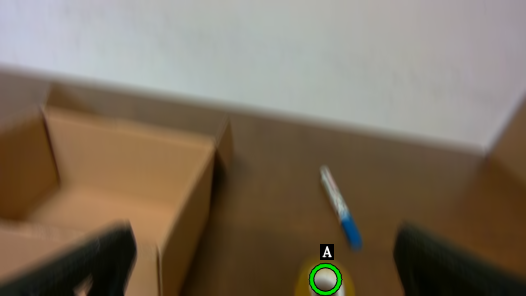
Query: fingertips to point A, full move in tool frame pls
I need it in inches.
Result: 2.5 to the right / 6.2 down / 4.5 forward
